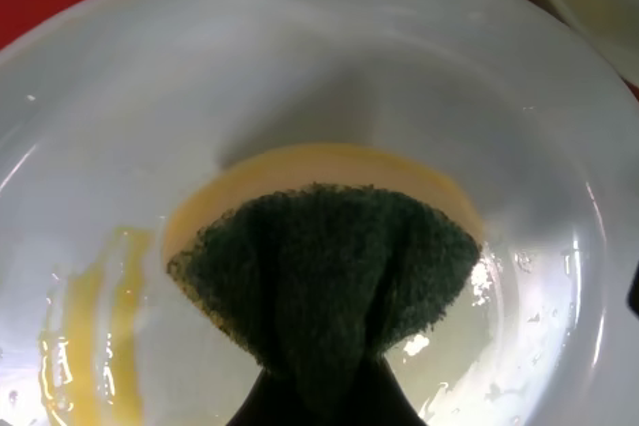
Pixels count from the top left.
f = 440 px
Moving straight along its axis, the tool tip reaches the level of the white plate seen at (255,51) after 2.8 cm.
To bring the tool in line with the white plate seen at (255,51), nudge it left.
